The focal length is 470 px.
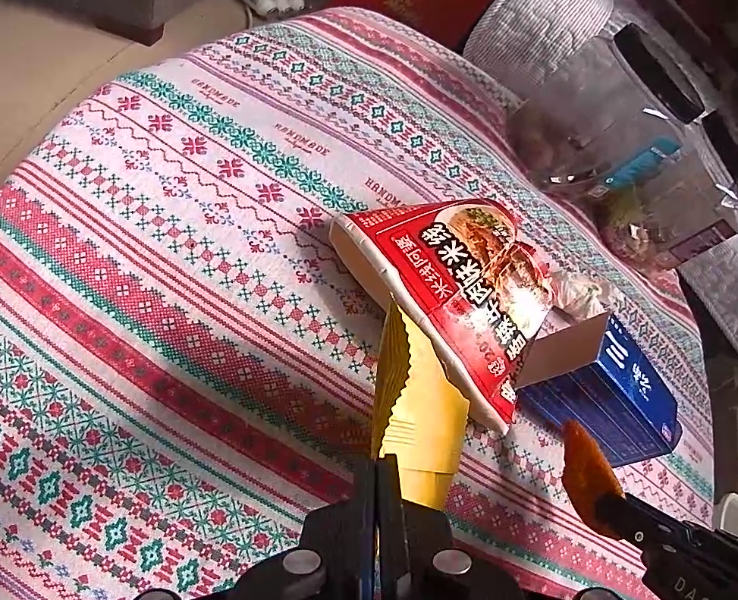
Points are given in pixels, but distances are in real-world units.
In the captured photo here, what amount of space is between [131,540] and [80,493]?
0.030 m

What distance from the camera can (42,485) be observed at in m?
0.151

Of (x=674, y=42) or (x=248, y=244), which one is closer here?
(x=248, y=244)

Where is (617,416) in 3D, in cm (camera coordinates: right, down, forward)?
(14.8, 6.6, 24.2)

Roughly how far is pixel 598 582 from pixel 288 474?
231 mm

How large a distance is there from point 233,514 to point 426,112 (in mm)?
314

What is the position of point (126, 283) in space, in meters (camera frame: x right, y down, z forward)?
(-0.118, -0.011, 0.206)

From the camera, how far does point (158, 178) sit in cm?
23.7

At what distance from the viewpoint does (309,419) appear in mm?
216

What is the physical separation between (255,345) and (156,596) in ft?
0.543

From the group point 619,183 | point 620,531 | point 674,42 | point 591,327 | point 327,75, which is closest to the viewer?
point 620,531

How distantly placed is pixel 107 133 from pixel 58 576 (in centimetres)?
23.7

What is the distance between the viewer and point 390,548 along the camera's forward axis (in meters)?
0.079

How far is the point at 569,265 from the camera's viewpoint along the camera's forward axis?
342mm

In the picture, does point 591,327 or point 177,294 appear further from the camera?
point 591,327

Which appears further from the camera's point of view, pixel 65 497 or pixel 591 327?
pixel 591 327

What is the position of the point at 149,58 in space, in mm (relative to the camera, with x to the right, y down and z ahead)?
(-343, -393, 608)

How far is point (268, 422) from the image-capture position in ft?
0.683

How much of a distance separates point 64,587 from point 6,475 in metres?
0.054

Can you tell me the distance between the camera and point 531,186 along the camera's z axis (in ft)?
1.238

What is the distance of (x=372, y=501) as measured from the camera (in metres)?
0.097

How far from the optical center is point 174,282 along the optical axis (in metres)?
0.218

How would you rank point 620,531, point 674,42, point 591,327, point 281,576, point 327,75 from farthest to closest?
1. point 674,42
2. point 327,75
3. point 591,327
4. point 620,531
5. point 281,576
